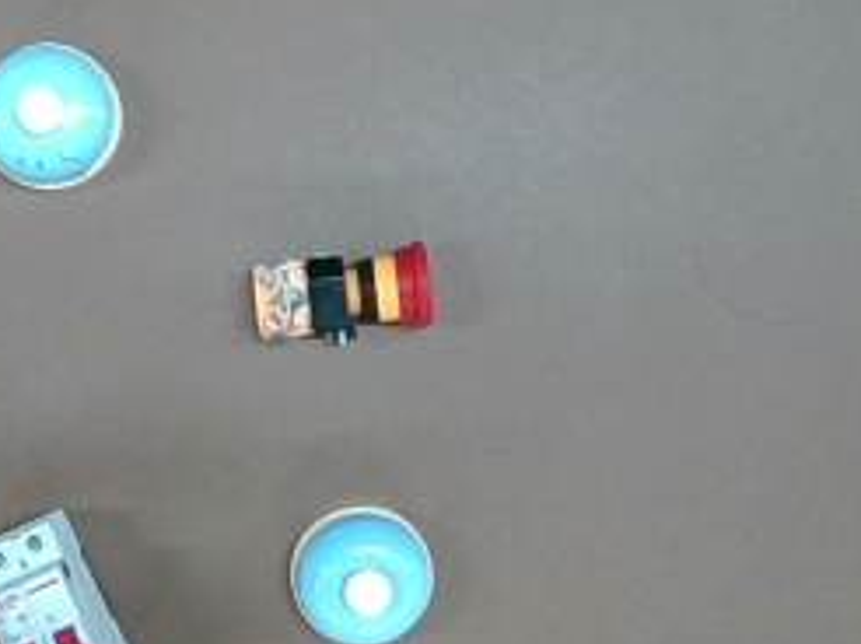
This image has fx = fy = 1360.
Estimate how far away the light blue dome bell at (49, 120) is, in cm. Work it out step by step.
Real size ≈ 6.1 cm
Opposite edges: (49, 43), (49, 187)
Size in the image = 187 - 43 = 144 px
Distance from the camera = focal length × real size / size in the image = 1360 × 6.1 / 144 = 57.6 cm
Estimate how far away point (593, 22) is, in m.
0.602
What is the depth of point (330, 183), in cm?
60.9
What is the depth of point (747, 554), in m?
0.618
